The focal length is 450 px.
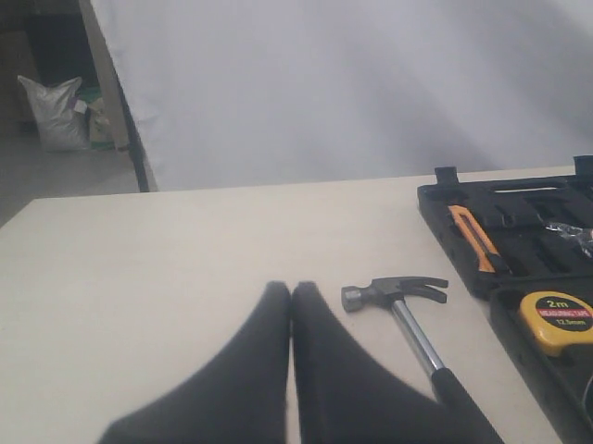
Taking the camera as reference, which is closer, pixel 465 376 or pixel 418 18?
pixel 465 376

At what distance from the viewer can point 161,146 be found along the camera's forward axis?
919mm

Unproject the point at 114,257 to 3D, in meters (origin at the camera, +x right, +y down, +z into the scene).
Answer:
(-0.197, 0.061, 0.501)

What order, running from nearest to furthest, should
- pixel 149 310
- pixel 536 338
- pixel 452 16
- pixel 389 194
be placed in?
pixel 536 338 → pixel 149 310 → pixel 389 194 → pixel 452 16

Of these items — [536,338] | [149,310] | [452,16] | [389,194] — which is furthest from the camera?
[452,16]

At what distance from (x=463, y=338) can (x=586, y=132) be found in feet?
1.794

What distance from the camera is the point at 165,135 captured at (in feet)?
2.990

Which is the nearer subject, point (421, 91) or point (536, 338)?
point (536, 338)

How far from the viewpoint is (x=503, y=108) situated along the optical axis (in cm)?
75.1

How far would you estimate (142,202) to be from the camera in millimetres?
604

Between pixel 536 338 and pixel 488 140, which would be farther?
pixel 488 140

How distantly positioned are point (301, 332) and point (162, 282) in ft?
1.281

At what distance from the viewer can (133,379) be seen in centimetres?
36.6

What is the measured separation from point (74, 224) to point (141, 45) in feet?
1.372

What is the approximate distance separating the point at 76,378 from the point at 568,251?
42.1 cm

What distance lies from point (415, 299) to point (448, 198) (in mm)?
157

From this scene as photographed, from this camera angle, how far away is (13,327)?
433 mm

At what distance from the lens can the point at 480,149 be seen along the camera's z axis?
2.555 feet

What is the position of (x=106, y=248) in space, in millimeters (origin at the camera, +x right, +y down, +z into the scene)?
(-213, 53, 519)

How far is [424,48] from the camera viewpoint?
752 millimetres

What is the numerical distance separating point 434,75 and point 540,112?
6.97 inches

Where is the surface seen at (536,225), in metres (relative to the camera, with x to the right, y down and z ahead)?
(0.226, 0.022, 0.430)

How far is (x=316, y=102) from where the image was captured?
0.830 m
